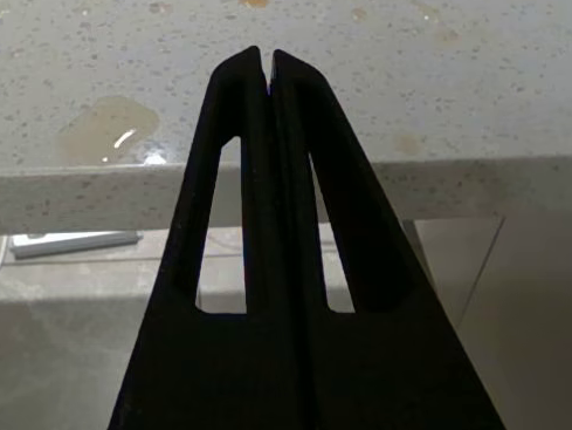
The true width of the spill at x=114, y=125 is 4.1 centimeters.
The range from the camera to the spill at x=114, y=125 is 33.5 centimeters.
